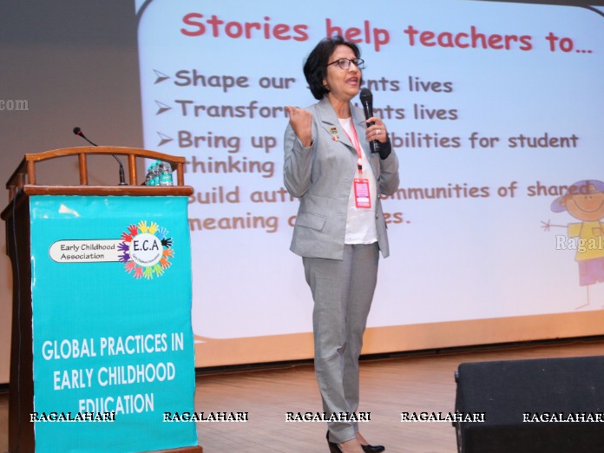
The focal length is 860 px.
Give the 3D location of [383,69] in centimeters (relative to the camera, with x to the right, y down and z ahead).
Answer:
(59, -114, 625)

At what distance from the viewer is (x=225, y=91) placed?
588 cm

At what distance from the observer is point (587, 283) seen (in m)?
6.81

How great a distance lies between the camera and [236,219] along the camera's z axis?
19.2ft

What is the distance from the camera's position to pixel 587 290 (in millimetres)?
6817

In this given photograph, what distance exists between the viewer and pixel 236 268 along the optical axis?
230 inches

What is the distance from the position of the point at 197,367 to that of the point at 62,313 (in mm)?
3380

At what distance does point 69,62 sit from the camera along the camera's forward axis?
578cm

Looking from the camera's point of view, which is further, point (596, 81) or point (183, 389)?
point (596, 81)

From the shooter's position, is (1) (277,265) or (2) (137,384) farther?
(1) (277,265)

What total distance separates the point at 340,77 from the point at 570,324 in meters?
4.80

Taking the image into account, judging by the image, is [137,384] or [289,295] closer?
[137,384]

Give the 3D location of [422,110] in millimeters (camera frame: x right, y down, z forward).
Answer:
(888, -856, 6336)

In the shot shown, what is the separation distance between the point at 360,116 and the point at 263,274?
3.22 meters

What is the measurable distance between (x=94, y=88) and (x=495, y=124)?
2.98 meters

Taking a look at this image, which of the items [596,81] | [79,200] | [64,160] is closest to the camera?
[79,200]

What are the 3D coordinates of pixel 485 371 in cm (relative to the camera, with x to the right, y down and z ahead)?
(43, 34, 202)

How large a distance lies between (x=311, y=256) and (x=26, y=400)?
3.07 ft

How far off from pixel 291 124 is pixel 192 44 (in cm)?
355

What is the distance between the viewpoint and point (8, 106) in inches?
223

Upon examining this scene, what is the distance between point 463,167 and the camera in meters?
6.46

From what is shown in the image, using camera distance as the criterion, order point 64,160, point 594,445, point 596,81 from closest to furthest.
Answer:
point 594,445
point 64,160
point 596,81

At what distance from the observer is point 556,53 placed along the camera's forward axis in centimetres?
680
